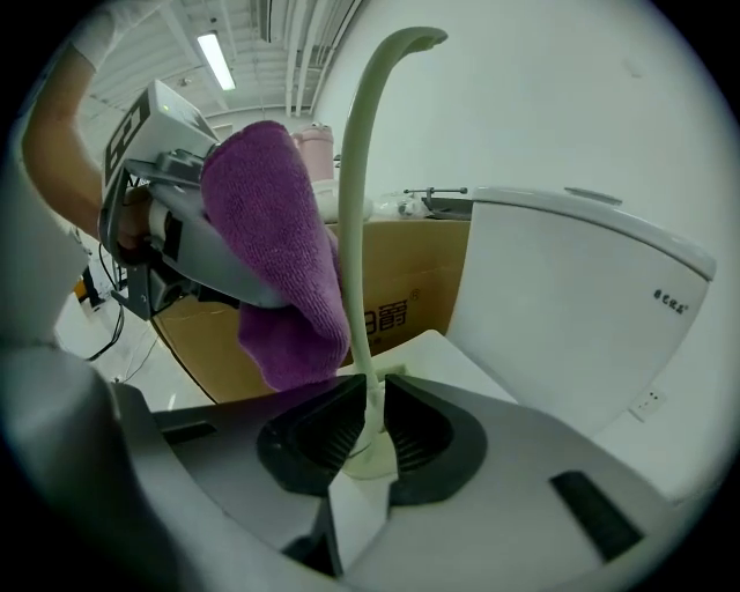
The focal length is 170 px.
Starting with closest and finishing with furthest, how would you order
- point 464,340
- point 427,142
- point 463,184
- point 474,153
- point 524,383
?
point 524,383, point 464,340, point 474,153, point 463,184, point 427,142

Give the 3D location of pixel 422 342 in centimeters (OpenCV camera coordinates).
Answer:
(10.5, 10.8, 34.4)

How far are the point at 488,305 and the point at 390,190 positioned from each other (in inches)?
33.65

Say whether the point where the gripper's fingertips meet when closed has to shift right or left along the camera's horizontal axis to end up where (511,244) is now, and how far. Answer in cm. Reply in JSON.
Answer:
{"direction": "right", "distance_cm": 22.1}

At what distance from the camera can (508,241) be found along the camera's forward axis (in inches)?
8.85

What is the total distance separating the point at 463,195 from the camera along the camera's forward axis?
0.50 metres

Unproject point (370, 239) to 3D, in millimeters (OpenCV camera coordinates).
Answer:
(-3, -102, 341)

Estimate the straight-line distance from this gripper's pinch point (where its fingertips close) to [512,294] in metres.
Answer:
0.27

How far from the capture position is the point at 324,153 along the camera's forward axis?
0.37m

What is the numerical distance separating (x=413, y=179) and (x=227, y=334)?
34.19 inches

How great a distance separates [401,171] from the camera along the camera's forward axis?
75.6 centimetres

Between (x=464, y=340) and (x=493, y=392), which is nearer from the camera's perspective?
(x=493, y=392)

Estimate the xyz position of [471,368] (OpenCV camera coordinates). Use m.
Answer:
(0.182, 0.143, 0.280)

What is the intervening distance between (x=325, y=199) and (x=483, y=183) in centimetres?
45.8

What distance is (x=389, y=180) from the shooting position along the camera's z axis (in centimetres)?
87.6

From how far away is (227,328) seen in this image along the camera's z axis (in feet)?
0.96

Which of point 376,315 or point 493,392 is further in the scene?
point 376,315

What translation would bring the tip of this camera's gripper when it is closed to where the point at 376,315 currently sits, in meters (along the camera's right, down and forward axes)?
(0.018, 0.009, 0.332)

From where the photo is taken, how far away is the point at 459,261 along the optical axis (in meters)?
0.47

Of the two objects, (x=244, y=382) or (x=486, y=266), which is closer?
(x=486, y=266)

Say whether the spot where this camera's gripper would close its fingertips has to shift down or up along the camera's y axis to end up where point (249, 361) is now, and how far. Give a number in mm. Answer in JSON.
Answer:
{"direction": "down", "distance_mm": 110}

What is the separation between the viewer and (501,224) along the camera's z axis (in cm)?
23.0

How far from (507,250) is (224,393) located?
2.276 feet

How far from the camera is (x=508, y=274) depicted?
0.774 feet

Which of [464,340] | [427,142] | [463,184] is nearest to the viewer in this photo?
[464,340]

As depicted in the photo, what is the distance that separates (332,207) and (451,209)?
1.456 ft

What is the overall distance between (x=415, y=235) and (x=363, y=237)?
12.3 cm
